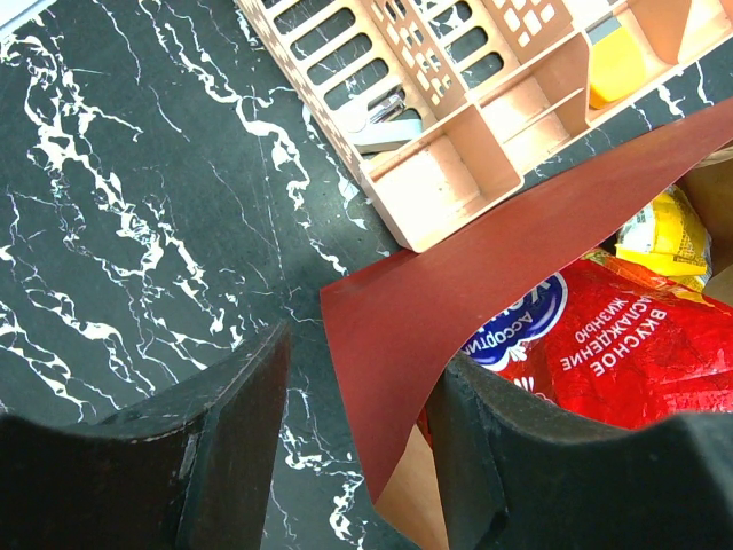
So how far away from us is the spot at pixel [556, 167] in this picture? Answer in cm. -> 37.3 centimetres
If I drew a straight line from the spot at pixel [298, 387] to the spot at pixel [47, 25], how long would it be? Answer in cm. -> 35.7 centimetres
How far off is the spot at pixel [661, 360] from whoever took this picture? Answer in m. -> 0.234 metres
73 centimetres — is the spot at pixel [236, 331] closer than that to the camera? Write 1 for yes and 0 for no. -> 1
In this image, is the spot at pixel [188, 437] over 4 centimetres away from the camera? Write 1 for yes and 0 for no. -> 1
